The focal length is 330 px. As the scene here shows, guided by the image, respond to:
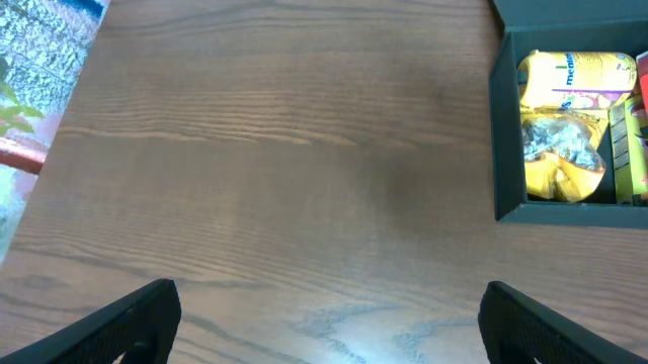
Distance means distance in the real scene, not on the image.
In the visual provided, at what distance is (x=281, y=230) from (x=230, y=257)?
7.4cm

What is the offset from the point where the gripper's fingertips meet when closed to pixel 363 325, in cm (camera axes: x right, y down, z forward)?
(4.0, 11.8, 25.2)

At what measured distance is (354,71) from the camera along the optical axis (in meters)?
0.447

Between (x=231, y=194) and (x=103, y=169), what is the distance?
228mm

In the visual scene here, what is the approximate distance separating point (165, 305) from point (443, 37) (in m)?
0.454

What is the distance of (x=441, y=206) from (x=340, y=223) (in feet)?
0.380

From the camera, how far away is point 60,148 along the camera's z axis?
21.09 inches

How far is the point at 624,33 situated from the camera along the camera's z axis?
31.5 centimetres

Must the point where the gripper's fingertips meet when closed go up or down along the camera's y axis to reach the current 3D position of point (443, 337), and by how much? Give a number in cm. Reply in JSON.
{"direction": "down", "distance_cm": 12.1}

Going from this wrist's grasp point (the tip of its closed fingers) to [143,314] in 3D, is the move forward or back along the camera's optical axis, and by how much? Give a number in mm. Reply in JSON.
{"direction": "back", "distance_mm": 17}

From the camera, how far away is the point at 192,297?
15.80 inches

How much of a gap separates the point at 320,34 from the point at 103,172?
387mm

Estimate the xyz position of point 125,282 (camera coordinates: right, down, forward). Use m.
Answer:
(-0.266, 0.133, 0.430)

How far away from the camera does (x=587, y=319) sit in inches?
11.95

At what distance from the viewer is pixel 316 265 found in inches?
14.90

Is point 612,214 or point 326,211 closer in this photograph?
point 612,214

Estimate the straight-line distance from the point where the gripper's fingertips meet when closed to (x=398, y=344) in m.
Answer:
0.283

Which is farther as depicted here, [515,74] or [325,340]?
[325,340]

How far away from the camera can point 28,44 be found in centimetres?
53.4

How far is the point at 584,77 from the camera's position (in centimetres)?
31.3

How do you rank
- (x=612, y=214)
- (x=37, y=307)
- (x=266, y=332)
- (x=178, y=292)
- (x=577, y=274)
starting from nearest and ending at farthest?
(x=612, y=214), (x=577, y=274), (x=266, y=332), (x=178, y=292), (x=37, y=307)

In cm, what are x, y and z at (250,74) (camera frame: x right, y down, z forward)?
(-11.3, -16.1, 48.8)

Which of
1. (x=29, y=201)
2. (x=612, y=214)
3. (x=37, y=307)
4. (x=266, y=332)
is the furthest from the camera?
(x=29, y=201)

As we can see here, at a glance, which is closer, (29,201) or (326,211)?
(326,211)

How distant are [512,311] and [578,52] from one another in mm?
379

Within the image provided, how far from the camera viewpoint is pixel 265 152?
1.444ft

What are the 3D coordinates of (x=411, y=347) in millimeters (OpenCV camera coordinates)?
(86, 167, 331)
